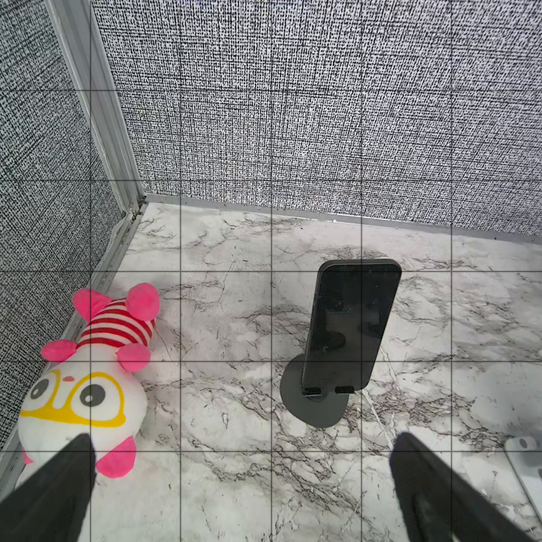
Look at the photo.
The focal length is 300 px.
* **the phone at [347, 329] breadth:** 72 mm.
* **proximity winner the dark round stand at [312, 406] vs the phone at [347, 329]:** The phone.
